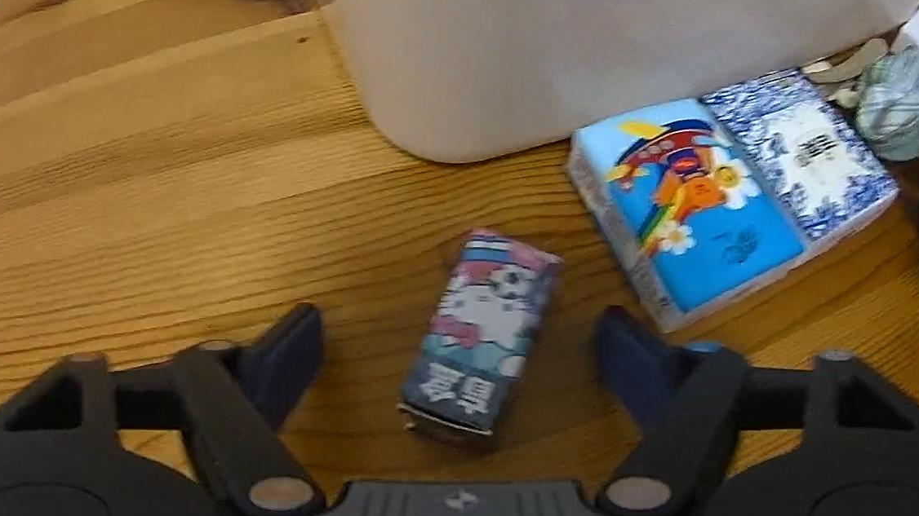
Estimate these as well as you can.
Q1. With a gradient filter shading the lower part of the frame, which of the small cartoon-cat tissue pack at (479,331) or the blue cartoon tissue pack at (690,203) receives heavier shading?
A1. the small cartoon-cat tissue pack

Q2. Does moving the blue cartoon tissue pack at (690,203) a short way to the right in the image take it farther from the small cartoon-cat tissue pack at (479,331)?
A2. yes

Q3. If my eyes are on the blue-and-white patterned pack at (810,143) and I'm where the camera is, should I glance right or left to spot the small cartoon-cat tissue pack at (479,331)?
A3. left

